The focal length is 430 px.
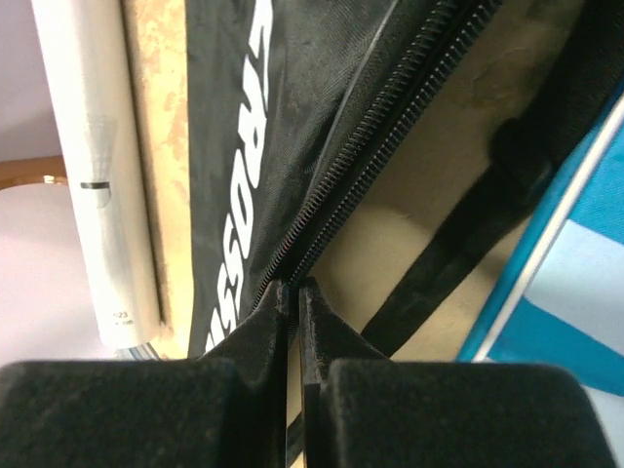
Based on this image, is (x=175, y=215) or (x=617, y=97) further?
(x=175, y=215)

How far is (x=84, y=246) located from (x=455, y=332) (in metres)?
0.369

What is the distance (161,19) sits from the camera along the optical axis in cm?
30.5

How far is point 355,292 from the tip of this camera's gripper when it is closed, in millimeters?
49

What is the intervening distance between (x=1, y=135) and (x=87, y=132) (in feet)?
0.866

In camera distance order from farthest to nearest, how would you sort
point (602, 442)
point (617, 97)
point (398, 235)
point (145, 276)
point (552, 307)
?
point (145, 276)
point (398, 235)
point (552, 307)
point (617, 97)
point (602, 442)

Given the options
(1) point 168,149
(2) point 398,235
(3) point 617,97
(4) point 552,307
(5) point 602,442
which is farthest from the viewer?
(1) point 168,149

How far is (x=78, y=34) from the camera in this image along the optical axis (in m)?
0.328

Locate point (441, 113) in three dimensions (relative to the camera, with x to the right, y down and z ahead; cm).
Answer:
(4.2, -3.9, 14.0)

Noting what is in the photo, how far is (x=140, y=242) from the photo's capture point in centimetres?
42.5

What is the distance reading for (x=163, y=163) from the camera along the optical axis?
1.204 ft

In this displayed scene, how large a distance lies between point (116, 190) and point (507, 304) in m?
0.354

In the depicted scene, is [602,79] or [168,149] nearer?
[602,79]

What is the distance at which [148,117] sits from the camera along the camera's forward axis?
368 mm

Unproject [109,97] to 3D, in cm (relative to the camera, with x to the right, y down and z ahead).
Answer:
(-17.5, -11.8, 36.0)

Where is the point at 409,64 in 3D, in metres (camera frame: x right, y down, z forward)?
(0.023, -0.040, 0.102)

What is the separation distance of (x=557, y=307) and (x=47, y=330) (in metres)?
0.739

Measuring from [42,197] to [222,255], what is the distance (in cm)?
44.1

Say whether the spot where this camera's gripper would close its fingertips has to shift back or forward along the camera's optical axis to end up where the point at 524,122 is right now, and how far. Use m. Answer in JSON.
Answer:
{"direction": "back", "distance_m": 0.027}

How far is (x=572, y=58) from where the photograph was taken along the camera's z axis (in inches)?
4.27

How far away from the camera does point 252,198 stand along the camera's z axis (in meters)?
0.221

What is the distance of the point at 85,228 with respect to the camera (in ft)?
1.285

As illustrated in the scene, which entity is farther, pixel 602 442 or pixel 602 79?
pixel 602 79

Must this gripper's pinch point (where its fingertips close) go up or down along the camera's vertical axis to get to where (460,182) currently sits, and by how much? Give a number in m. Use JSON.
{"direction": "up", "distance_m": 0.035}

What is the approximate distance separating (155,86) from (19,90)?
0.991 ft

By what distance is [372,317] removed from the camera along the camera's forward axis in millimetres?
189

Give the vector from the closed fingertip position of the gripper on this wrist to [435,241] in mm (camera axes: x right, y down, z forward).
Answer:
(51, -15, 7)
